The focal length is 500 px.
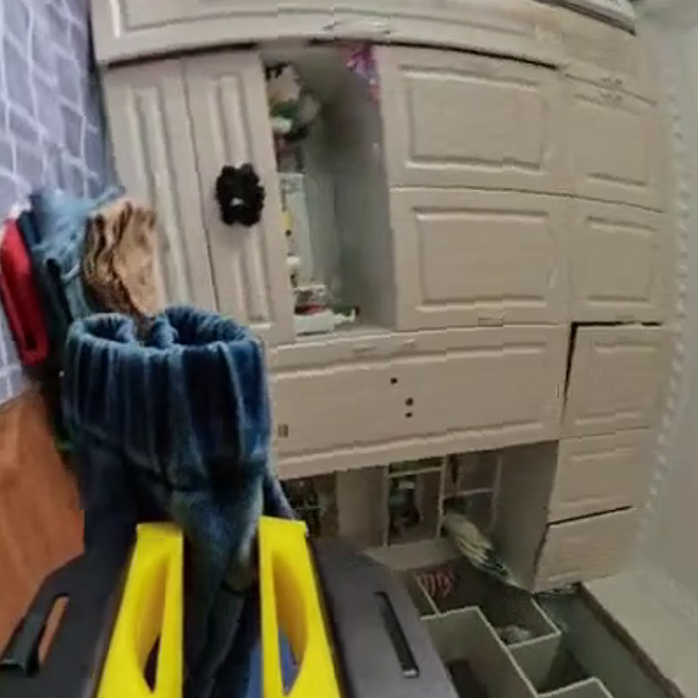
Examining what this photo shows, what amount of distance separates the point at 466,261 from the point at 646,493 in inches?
91.23

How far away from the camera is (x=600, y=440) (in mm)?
3108

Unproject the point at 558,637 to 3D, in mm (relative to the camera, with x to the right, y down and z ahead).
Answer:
(1526, 1775, 2868)

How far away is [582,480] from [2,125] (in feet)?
11.38

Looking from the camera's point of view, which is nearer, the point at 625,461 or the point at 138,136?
the point at 138,136

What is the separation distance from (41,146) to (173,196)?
0.88m

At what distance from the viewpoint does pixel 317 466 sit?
246.4 centimetres

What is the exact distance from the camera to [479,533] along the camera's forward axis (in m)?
3.56

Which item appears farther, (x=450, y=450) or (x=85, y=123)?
(x=450, y=450)

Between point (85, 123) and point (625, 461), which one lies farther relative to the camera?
point (625, 461)

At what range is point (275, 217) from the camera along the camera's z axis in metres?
2.29

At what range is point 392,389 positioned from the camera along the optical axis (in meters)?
2.57

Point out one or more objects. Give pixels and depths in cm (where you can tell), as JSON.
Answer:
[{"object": "blue jeans", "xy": [173, 422]}, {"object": "white cupboards", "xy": [468, 194], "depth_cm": 251.4}]

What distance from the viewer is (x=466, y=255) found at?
8.428 ft

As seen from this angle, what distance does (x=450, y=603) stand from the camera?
3.37m

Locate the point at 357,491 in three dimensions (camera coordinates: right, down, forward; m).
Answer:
(0.083, 1.012, 3.521)

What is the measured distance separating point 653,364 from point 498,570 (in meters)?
1.80

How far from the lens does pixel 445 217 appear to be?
8.206 feet
